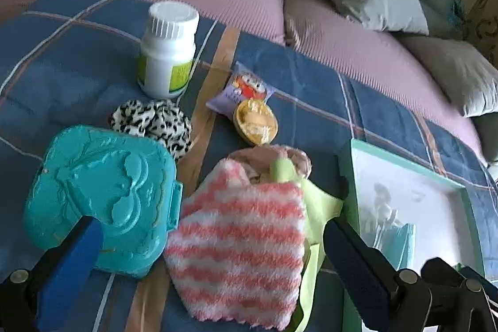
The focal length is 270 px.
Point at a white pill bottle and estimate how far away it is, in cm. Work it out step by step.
Position in the image: (167, 55)
Opposite edges: (140, 46), (195, 53)
Apparent size = sqrt((195 - 140)^2 + (53 - 46)^2) = 55 px
Actual size: about 5.6 cm
Depth = focal length * actual size / apparent size = 270 * 5.6 / 55 = 27.5 cm
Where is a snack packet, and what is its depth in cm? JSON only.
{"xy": [243, 86], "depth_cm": 30.8}
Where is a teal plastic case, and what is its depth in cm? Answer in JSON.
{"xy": [117, 179], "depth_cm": 13.8}
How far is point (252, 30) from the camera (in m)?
0.497
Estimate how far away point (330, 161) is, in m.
0.300
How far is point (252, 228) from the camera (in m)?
0.170
